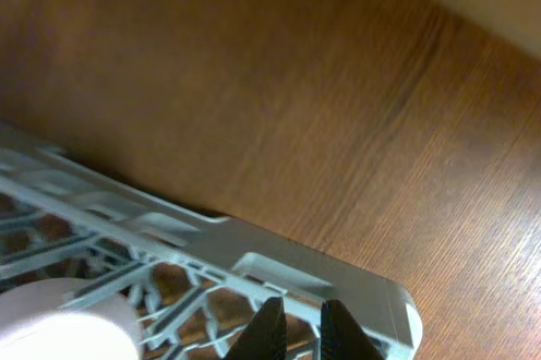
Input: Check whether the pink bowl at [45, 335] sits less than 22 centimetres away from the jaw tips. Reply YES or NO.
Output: YES.
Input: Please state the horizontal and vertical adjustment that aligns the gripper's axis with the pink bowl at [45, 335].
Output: 13.6 centimetres left / 7.7 centimetres down.
